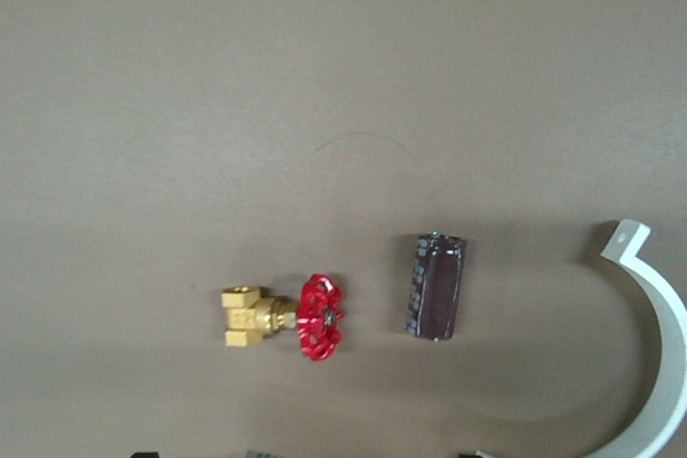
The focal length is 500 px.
[request] How wide is the small dark electrolytic capacitor at (441, 253), for grasping purposes? Tell me briefly.
[reply] Somewhere near 3 cm.
[request] Length of the small dark electrolytic capacitor at (441, 253)? Tell me briefly.
[reply] I make the small dark electrolytic capacitor at (441, 253) about 6 cm.
